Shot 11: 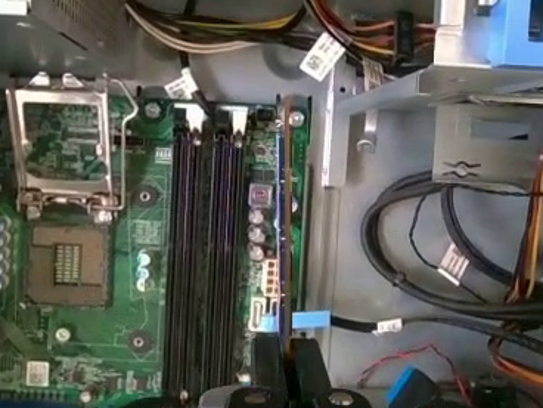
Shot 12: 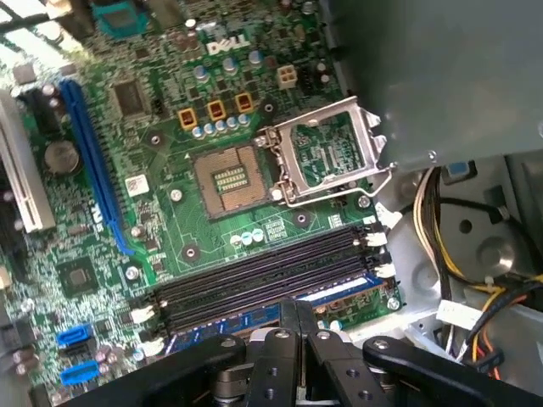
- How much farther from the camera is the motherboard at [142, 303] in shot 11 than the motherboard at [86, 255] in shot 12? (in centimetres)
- 8.9 cm
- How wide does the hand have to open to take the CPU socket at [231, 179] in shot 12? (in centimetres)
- 4.0 cm
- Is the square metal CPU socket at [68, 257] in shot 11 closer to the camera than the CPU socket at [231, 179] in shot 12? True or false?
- false
